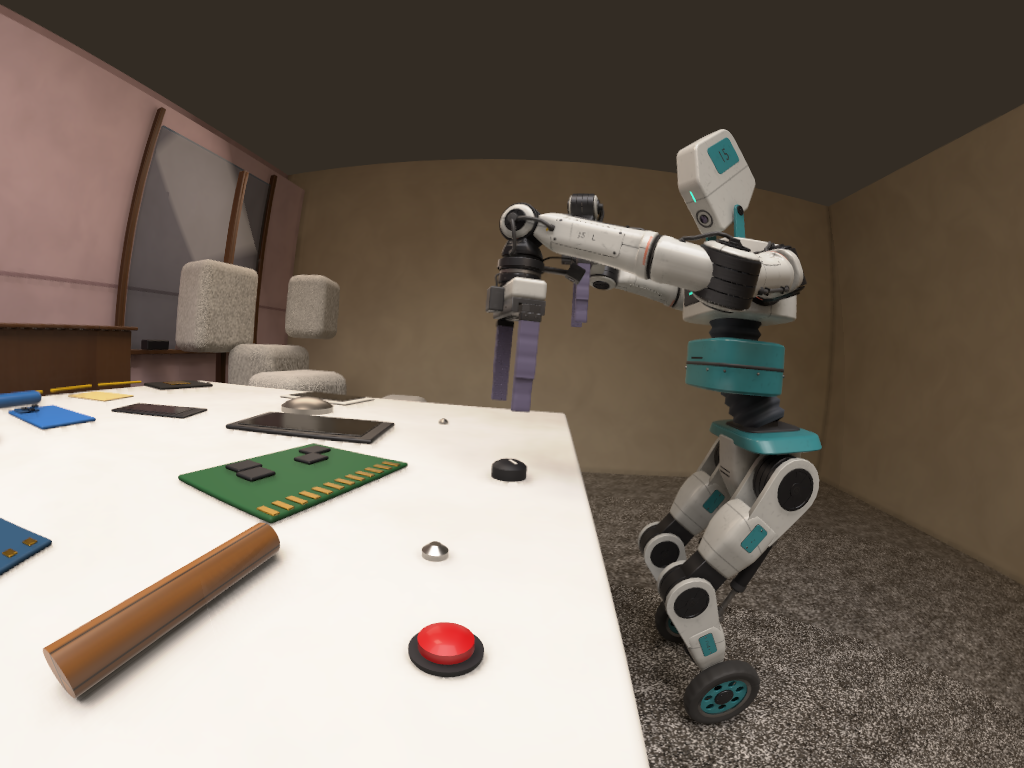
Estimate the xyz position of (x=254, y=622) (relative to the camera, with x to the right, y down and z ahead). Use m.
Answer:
(-0.169, 0.156, 0.211)

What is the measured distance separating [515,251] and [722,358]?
52.5 centimetres

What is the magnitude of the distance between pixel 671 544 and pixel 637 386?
7.777 feet

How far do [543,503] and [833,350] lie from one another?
12.837 feet

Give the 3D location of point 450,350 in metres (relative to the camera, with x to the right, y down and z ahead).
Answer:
(-0.502, -0.274, 3.431)

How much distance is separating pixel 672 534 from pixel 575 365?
2.353 metres

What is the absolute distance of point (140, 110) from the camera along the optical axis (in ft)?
4.666

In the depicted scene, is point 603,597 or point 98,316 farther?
point 98,316

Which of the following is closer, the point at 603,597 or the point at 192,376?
the point at 603,597

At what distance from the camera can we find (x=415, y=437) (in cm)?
84.5

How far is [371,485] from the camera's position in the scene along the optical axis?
52.3 cm

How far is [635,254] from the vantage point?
51.3 centimetres

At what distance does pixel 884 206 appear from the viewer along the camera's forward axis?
2222mm

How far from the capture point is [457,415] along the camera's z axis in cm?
117.8

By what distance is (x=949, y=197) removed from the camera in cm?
150.5

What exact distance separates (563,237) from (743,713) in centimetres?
127.3

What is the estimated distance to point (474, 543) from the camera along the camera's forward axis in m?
0.385

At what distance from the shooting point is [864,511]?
2257 millimetres

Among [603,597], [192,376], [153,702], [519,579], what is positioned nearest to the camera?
[153,702]

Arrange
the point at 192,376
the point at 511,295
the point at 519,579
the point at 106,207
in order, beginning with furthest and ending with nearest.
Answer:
the point at 192,376
the point at 106,207
the point at 511,295
the point at 519,579

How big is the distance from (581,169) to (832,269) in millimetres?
2523

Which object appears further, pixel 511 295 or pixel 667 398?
pixel 667 398

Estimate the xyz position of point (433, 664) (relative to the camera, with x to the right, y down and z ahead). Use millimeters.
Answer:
(-45, 160, 202)
